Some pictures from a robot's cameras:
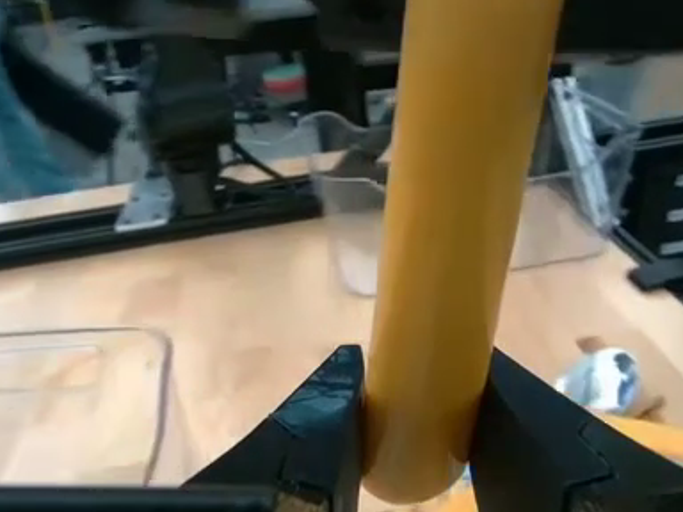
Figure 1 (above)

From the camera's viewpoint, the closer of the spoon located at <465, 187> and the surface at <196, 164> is the spoon located at <465, 187>.
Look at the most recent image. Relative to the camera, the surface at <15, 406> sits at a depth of 402 millimetres.
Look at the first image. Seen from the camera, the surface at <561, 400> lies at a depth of 79 millimetres.
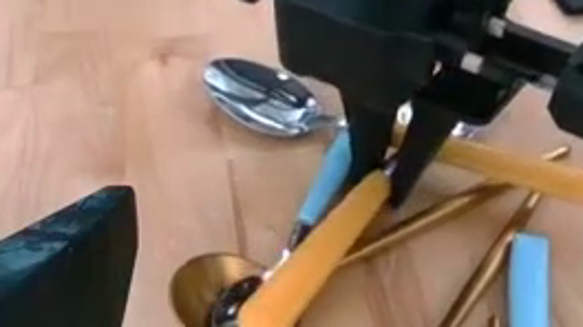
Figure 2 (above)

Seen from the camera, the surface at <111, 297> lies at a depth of 97 millimetres.
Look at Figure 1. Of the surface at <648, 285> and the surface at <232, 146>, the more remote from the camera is the surface at <232, 146>.
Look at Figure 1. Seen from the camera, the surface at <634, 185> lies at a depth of 644 millimetres.
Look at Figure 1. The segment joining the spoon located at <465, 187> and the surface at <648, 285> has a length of 421 millimetres.
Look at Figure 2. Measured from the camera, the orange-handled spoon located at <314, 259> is 269 millimetres away.
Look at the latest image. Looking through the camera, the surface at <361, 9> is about 200 millimetres away.
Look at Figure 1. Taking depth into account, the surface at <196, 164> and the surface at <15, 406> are 278 millimetres apart.
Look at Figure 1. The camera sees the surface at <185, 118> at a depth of 543 millimetres.
